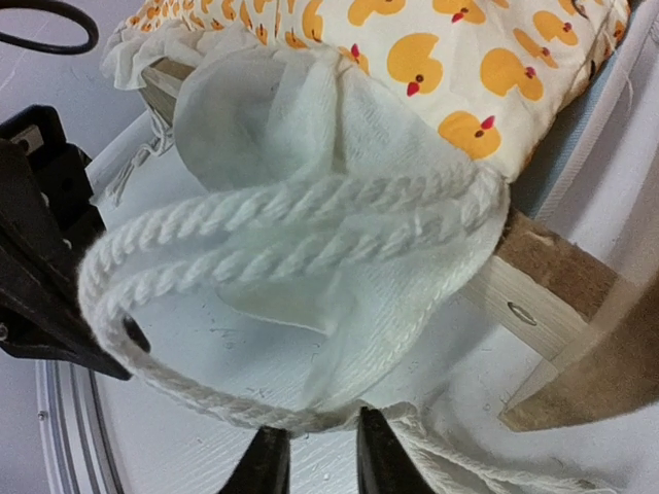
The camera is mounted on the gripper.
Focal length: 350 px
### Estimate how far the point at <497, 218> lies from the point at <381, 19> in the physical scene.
6.4 centimeters

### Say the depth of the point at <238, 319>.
23.9 centimeters

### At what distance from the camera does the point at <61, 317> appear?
6.6 centimeters

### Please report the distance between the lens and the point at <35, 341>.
8.7 centimeters

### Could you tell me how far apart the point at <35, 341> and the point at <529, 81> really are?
16.4 centimeters

